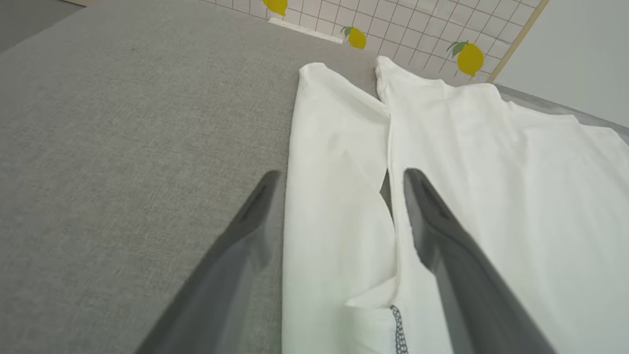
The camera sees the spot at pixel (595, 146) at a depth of three hundred forty-five millimetres.
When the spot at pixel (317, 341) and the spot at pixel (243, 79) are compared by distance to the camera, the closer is the spot at pixel (317, 341).
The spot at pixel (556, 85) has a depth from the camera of nine hundred eighty-five millimetres.
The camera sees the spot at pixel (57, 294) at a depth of one hundred fifty-nine millimetres.
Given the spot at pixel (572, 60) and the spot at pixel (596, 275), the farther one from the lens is the spot at pixel (572, 60).
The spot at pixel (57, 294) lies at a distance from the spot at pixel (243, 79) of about two hundred seven millimetres.
